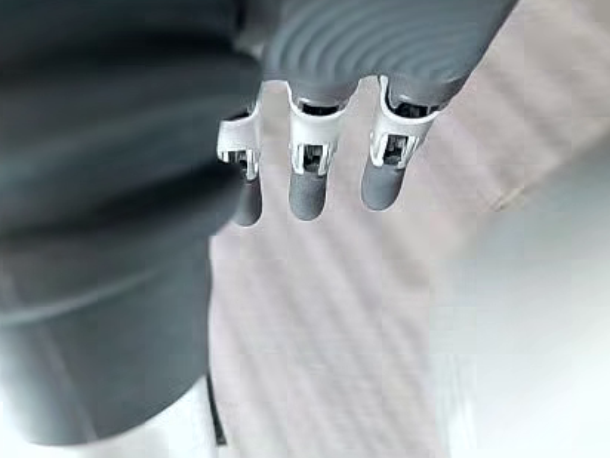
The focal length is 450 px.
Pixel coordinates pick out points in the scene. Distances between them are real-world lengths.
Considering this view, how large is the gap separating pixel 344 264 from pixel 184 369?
59.2cm

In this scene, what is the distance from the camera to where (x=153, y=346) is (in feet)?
0.219

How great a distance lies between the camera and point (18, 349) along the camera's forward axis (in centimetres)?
5.8

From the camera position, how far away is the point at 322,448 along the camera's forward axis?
62.5 cm

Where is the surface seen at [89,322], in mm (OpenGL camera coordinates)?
(-30, -13, -60)

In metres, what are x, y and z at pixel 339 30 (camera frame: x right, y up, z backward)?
(0.006, 0.033, -0.076)

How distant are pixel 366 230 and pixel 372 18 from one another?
58.1 cm

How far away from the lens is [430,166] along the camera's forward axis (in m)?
0.620

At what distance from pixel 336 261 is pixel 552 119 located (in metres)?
0.323

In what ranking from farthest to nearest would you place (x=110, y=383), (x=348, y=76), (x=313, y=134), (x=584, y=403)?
(x=584, y=403) > (x=313, y=134) > (x=348, y=76) > (x=110, y=383)

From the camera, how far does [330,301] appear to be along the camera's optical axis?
0.658 meters

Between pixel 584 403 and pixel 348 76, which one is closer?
pixel 348 76

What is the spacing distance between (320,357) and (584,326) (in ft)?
1.562

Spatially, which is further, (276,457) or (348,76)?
(276,457)

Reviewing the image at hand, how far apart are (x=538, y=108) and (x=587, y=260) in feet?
1.304

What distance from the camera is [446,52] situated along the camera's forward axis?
0.291ft

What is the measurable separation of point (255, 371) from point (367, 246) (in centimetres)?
27.1

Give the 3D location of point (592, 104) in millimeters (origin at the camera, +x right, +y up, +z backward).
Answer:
(330, 142, -544)

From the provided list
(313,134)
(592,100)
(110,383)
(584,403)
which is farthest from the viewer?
(592,100)

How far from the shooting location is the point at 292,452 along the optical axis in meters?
0.647

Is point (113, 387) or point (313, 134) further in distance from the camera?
point (313, 134)

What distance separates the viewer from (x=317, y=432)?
63.4 cm

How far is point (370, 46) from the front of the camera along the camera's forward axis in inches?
3.22
